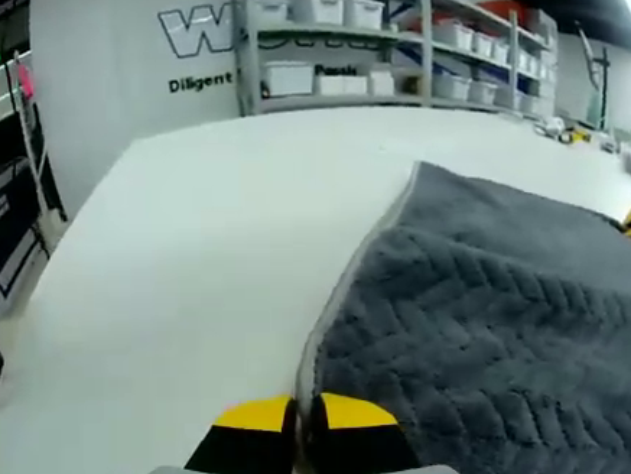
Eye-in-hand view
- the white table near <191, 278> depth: 0.206 m
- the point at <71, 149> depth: 1.811 m
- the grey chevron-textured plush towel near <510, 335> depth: 0.138 m
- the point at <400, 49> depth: 2.673 m
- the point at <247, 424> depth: 0.079 m
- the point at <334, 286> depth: 0.195 m
